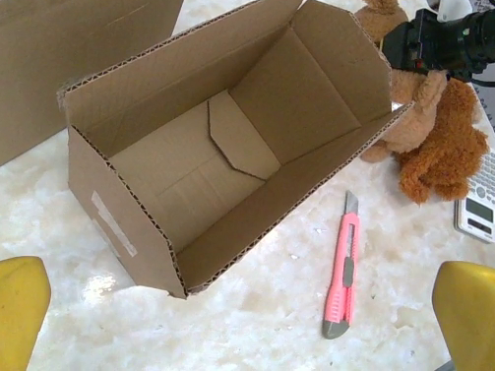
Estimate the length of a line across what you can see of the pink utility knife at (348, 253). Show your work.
Real size ≈ 18.0 cm
Opposite edges: (334, 337), (357, 200)
Apparent size = √((357 − 334)² + (337 − 200)²) = 139 px
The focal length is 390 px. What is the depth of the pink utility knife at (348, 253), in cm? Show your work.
Distance from the camera = focal length × real size / apparent size = 390 × 18.0 / 139 = 50.5 cm
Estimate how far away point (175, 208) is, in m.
0.44
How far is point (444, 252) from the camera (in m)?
0.57
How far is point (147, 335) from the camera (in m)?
0.40
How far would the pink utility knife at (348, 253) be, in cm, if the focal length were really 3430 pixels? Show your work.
Distance from the camera = focal length × real size / apparent size = 3430 × 18.0 / 139 = 444.2 cm
